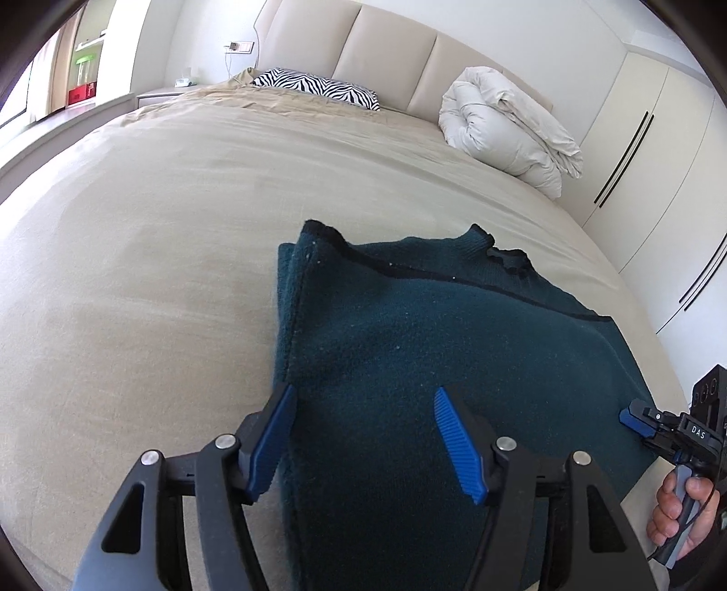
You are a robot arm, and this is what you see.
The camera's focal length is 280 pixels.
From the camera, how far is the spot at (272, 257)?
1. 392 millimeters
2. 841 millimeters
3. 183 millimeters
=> 3. 183 millimeters
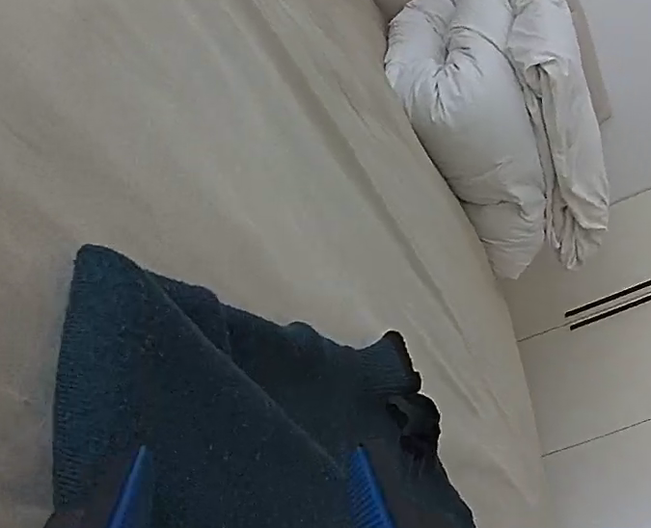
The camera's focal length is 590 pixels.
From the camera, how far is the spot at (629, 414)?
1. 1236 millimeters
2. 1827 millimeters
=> 2. 1827 millimeters
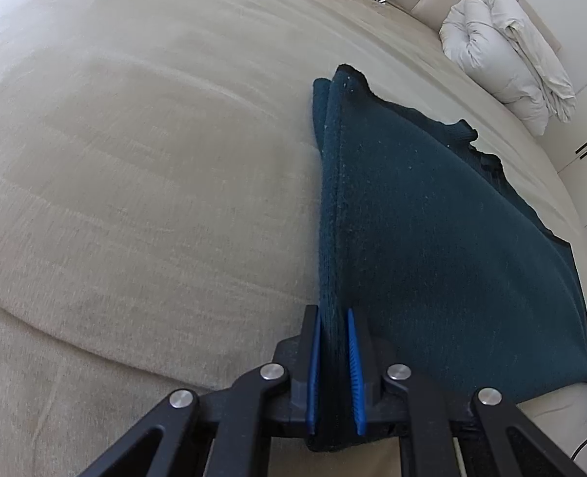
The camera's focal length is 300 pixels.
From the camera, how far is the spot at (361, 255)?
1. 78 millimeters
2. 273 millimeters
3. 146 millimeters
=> 3. 146 millimeters
